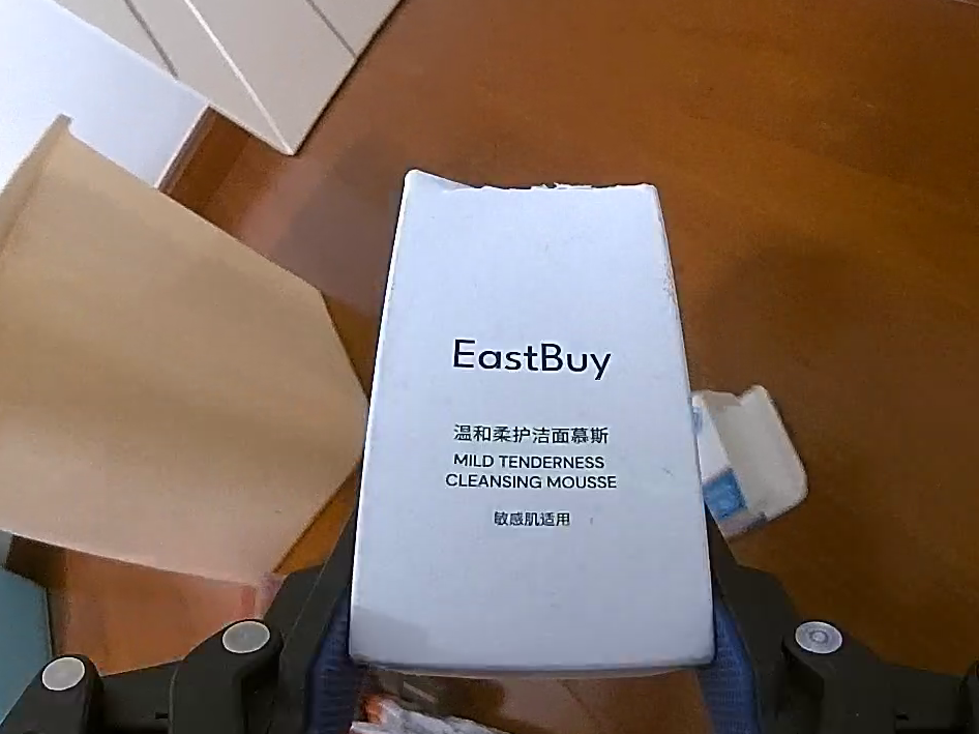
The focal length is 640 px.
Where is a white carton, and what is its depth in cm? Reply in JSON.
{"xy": [533, 529], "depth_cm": 9.4}
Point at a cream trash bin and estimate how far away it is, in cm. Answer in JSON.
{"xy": [142, 393], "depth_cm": 27.1}
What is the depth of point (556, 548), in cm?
9.3
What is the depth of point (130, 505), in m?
0.298
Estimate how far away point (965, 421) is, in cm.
17.6
